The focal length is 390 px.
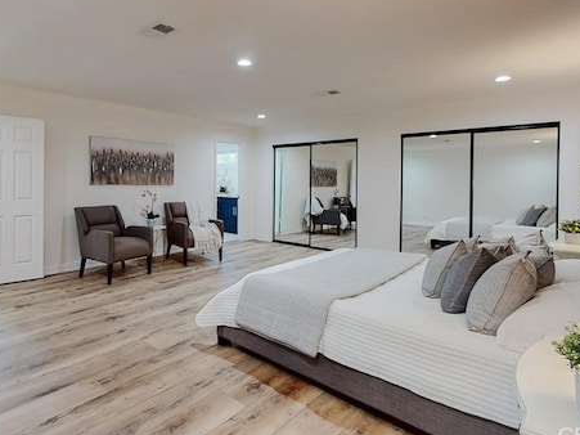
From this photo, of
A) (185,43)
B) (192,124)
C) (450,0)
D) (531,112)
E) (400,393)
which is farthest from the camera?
(192,124)

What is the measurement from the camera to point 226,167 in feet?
30.5

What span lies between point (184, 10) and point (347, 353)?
2431mm

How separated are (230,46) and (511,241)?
8.55 feet

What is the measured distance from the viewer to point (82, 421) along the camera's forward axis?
77.6 inches

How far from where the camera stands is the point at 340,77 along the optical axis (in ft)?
14.2

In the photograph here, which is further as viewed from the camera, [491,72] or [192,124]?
[192,124]

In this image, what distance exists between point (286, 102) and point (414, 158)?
2215 mm

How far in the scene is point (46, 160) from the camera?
493 cm

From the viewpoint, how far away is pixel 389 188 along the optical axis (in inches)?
253

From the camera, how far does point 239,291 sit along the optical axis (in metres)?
2.78

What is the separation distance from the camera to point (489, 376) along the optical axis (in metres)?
1.76

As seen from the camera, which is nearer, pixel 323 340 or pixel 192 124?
pixel 323 340

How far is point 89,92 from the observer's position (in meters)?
4.83

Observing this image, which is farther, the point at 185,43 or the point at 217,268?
the point at 217,268

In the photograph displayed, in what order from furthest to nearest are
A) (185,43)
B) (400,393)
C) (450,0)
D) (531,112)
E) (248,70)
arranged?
(531,112)
(248,70)
(185,43)
(450,0)
(400,393)

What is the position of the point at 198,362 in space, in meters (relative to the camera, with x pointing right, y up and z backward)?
(-0.65, -1.02, -2.70)

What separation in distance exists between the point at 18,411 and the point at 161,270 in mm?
3303

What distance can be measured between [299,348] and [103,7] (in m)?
2.55

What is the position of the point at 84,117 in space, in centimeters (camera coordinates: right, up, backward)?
(-291, 141, -529)

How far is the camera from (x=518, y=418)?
1.66 m

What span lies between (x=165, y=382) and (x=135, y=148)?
443cm

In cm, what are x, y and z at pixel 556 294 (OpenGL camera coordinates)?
(131, -38, -206)
